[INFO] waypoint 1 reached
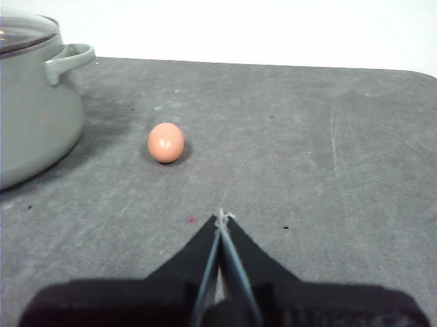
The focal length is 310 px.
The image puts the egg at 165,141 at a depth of 35 centimeters.
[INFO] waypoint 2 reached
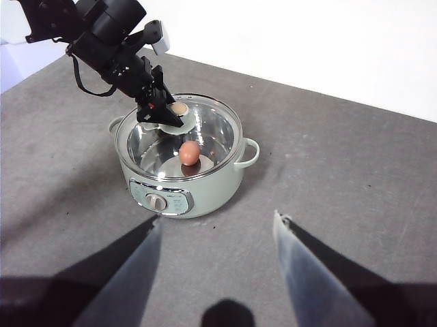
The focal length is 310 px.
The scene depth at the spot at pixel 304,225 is 60 centimeters.
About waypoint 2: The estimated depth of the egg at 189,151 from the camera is 62 centimeters.
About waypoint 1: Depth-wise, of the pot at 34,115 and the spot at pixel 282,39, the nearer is the pot at 34,115.
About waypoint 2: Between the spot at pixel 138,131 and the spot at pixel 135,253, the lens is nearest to the spot at pixel 135,253.
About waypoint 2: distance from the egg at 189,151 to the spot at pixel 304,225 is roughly 27 centimeters
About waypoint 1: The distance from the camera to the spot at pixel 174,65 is 69 centimeters.
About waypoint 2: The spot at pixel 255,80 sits 92 centimeters from the camera.
